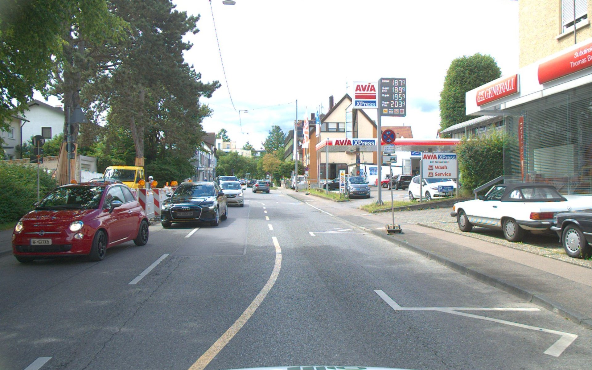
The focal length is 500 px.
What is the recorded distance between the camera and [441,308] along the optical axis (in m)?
6.22

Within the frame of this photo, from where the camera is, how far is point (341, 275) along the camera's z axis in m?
8.19

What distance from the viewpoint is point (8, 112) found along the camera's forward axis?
15.4 meters

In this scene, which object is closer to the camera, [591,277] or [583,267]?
[591,277]

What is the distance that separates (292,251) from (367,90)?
53.8 feet

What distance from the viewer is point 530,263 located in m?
8.82

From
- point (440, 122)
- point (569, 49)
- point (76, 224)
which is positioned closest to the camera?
point (76, 224)

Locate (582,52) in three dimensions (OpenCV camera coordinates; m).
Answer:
(5.80, -2.54, 10.27)

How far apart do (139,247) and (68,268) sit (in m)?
2.55

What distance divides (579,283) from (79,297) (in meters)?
6.92

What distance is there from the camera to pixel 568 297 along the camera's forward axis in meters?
6.36

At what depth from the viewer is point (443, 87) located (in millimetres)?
75020

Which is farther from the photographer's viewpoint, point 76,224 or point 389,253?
point 389,253

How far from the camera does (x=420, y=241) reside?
481 inches

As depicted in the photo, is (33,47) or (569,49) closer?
(569,49)

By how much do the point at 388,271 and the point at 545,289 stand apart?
2.57 meters

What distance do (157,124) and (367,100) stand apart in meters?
30.8

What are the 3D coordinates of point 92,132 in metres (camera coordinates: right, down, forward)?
(-17.92, -4.05, 42.72)

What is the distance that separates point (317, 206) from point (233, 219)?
39.7ft

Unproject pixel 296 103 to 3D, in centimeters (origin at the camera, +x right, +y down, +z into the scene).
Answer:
(-55, -947, 6285)

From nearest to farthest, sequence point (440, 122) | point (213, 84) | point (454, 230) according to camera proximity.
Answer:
1. point (454, 230)
2. point (213, 84)
3. point (440, 122)

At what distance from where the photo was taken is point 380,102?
25647 mm

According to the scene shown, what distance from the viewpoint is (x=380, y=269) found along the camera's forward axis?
877cm
